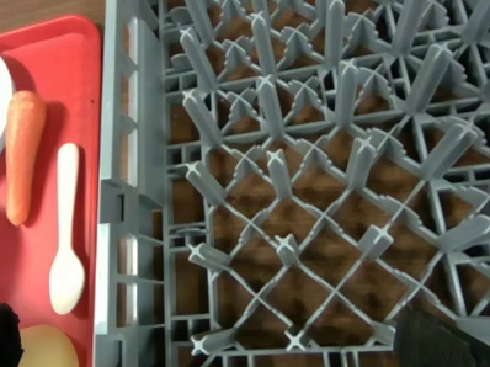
(1) To remove the carrot from the shot by discarding one half, right or left, which half goes?
Solution: left
(2) If the gripper's lateral error is its position minus the carrot's, with leftward positive in the camera view, is that error positive or negative?
Solution: negative
